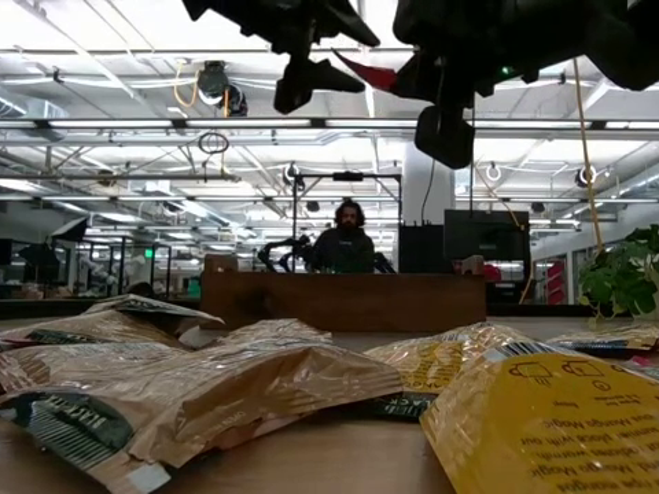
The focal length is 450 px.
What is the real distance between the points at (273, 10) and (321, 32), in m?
0.08
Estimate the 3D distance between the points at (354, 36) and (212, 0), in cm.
16.5
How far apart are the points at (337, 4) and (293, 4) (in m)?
0.04
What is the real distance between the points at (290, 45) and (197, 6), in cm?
10.8
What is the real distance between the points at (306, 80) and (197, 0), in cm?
14.5
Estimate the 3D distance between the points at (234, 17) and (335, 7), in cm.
11.5
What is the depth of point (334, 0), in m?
0.45
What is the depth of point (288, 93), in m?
0.49
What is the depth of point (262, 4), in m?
0.45
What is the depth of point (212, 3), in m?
0.47
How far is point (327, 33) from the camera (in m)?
0.53
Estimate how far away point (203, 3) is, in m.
0.48
